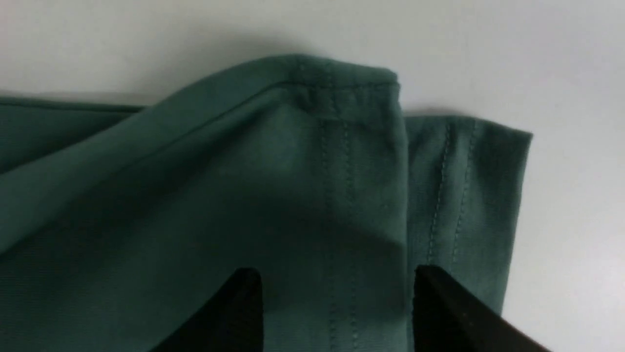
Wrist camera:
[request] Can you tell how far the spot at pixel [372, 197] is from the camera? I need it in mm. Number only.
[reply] 120
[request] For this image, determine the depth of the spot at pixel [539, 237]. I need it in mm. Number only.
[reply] 125
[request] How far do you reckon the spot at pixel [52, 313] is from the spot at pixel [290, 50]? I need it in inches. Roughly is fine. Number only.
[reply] 4
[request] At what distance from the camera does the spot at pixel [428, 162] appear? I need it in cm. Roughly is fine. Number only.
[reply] 12
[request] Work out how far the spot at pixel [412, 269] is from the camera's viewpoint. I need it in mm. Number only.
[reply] 122
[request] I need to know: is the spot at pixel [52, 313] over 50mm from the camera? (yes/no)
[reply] Yes
